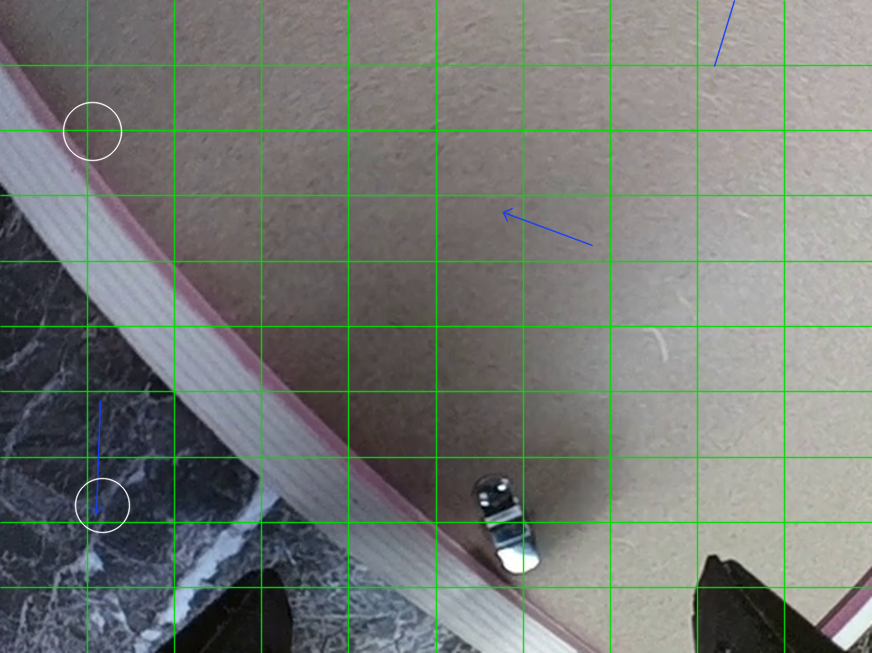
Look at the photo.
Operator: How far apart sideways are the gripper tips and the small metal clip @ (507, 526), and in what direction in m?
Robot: About 0.003 m to the right, I think.
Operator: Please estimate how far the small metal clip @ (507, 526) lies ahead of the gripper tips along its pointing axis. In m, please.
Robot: 0.024 m from the fingertips.
